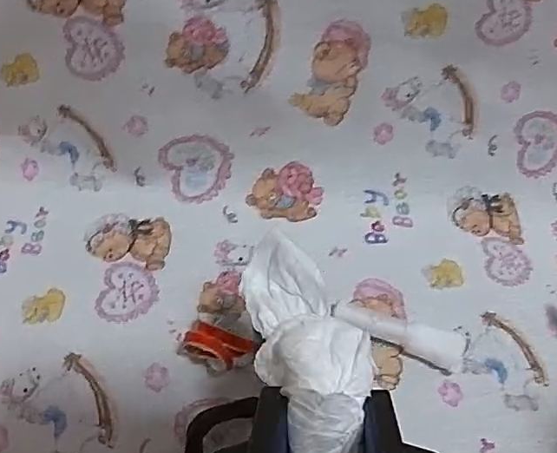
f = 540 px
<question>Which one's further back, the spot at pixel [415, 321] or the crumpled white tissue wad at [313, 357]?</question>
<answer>spot at pixel [415, 321]</answer>
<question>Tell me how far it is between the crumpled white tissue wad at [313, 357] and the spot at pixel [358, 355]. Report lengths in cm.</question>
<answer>1.1</answer>
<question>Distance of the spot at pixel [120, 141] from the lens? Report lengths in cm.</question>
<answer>22.4</answer>
